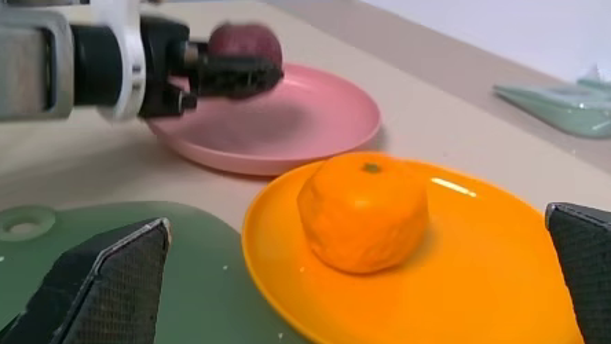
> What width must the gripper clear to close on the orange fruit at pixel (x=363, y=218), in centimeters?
Something like 6.6 cm.
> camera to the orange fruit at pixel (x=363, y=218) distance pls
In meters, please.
Its depth is about 0.272 m.
